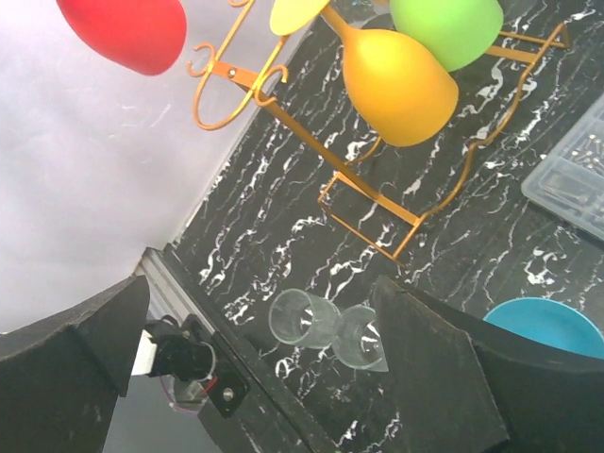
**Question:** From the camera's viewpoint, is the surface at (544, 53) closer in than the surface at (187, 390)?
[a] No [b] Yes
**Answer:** b

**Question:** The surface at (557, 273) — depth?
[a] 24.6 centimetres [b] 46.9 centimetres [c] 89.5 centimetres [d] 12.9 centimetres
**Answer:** b

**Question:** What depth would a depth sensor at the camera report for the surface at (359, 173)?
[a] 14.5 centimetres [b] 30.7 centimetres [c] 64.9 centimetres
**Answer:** c

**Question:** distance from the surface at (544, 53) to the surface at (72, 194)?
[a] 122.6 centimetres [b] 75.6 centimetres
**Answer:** b

